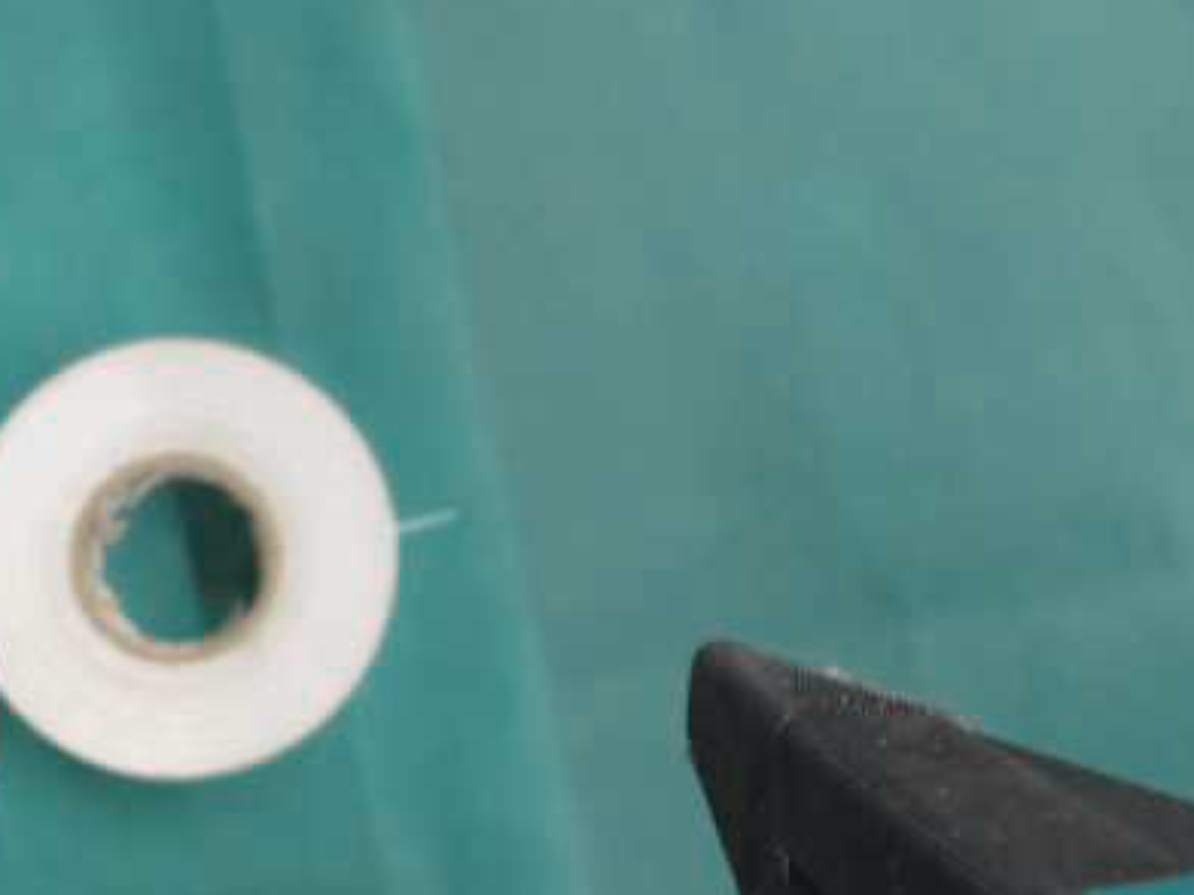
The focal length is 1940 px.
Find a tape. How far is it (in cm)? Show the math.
Position in the image: (129, 418)
Opposite edges: (176, 339), (176, 777)
Apparent span = 777 − 339 = 438 px
Physical span ≈ 7.8 cm
Distance = focal length × physical span ÷ apparent span = 1940 × 7.8 ÷ 438 = 34.5 cm
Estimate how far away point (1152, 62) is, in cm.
37.6
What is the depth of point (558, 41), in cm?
37.2
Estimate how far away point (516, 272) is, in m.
0.37
